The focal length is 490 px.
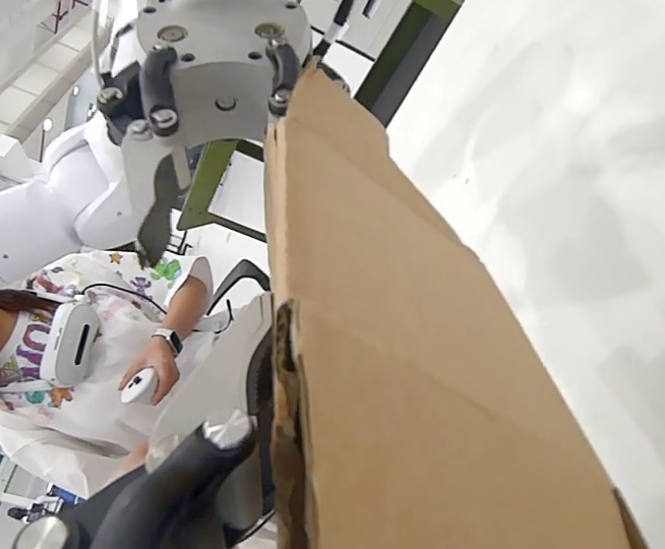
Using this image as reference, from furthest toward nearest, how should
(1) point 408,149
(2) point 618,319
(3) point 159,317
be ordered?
1. (3) point 159,317
2. (1) point 408,149
3. (2) point 618,319

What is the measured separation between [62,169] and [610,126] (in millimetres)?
446

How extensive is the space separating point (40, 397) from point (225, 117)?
2.680 feet

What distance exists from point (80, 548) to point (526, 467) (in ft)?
0.239

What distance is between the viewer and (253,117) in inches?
7.78

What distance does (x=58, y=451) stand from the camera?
828 millimetres

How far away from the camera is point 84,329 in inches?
32.96

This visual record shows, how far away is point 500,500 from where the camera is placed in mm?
76

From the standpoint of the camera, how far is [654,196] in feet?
0.782

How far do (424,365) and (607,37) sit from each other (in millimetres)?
302

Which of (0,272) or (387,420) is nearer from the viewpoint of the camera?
(387,420)

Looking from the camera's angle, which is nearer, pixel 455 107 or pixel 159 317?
pixel 455 107

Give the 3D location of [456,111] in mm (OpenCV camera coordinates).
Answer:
(111, -150, 445)

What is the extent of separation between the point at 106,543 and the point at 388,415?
1.72 inches

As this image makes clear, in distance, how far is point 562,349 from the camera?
0.265m

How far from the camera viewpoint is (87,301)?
2.858ft

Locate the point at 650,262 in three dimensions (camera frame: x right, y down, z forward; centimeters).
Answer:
(15.0, -0.7, 23.1)

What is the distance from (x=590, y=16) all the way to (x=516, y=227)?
14.1cm

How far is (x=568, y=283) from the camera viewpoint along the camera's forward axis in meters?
0.273

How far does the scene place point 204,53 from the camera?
180 millimetres

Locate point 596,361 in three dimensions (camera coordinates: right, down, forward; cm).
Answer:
(13.1, 4.2, 24.4)

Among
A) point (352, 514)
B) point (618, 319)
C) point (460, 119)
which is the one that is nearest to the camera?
point (352, 514)

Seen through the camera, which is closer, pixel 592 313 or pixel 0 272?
pixel 592 313
